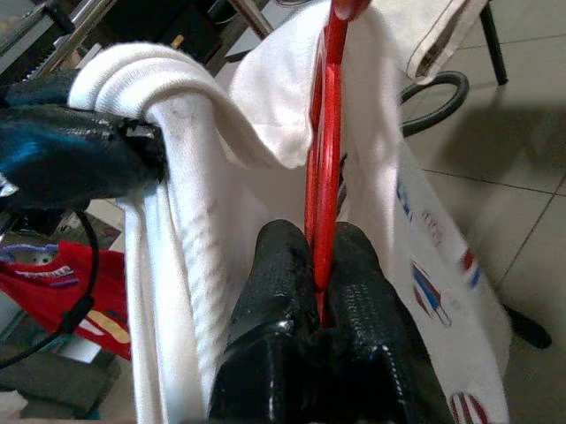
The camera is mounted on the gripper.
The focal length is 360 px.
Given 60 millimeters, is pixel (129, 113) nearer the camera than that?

no

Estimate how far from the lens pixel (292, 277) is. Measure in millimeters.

around 64 millimeters

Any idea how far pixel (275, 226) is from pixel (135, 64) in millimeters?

around 60 millimeters

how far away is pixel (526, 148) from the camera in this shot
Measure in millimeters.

around 889 millimeters

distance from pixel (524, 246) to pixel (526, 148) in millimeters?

around 255 millimeters

